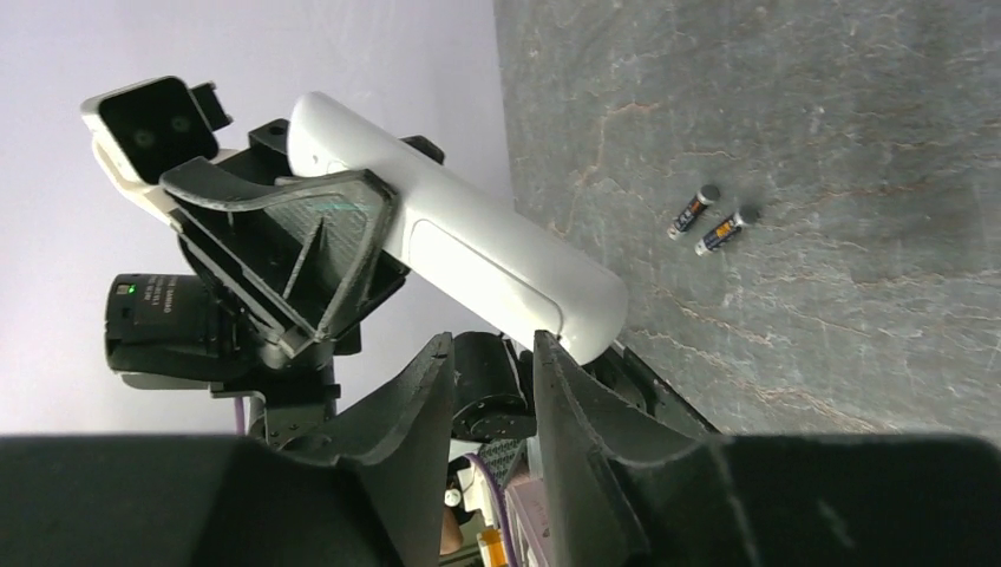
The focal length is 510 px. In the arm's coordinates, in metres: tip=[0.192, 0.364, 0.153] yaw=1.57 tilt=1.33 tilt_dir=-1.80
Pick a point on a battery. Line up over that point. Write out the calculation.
Battery: pixel (707, 195)
Going straight down, the gripper lands at: (888, 269)
Gap right in the image ≈ -0.093 m
Gap up in the image ≈ -0.018 m (as if seen from straight overhead; perspective puts the point's pixel above the landing spot)
Image right, in the arm's axes = (cos(yaw), sin(yaw)) = (cos(1.57), sin(1.57)) = (0.001, 1.000)
Image up, in the arm's axes = (-sin(yaw), cos(yaw)) = (-1.000, 0.001)
Move = gap right · image right + gap up · image up = -0.093 · (0.001, 1.000) + (-0.018) · (-1.000, 0.001) = (0.018, -0.093) m
Target = tip + move = (0.192, 0.364) + (0.018, -0.093) = (0.210, 0.271) m
Distance to move = √(0.018² + (-0.093)²) = 0.095 m
Lined up to begin with (within 0.02 m)? 0.095 ≥ 0.02, so no
